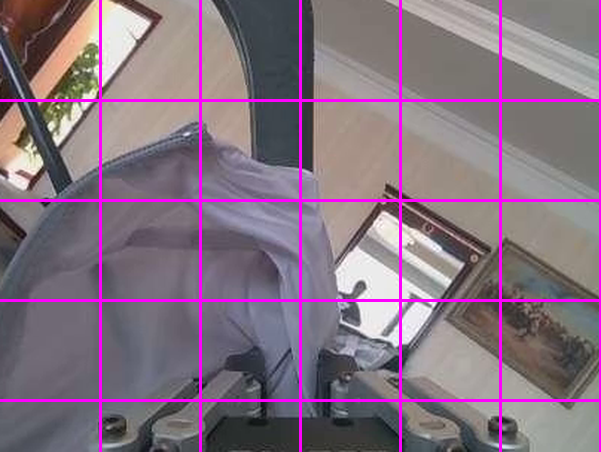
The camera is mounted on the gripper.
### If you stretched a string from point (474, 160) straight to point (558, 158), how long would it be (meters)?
0.50

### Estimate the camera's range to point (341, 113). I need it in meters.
4.11

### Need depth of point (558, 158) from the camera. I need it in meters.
3.47

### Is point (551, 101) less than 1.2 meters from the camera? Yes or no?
No

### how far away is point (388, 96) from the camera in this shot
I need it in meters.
4.06

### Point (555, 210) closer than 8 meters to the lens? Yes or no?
Yes

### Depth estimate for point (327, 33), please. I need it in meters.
3.96

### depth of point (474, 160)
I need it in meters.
3.81

